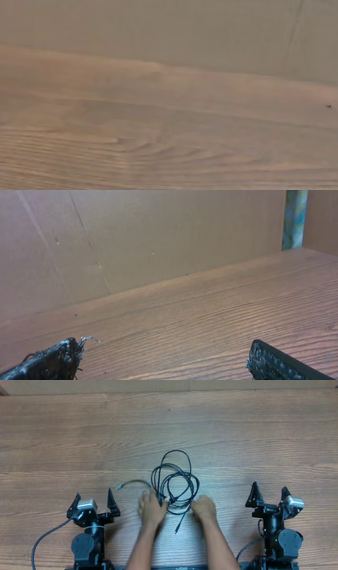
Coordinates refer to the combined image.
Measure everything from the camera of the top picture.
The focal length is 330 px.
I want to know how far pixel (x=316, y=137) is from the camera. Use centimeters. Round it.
Approx. 46 cm

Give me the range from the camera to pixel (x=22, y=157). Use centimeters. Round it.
Approx. 36 cm

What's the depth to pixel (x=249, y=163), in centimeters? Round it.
Approx. 39 cm

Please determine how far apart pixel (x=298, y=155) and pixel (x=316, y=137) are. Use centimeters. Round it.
Approx. 6 cm

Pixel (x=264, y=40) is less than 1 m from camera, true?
Yes

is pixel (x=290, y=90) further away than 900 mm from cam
No

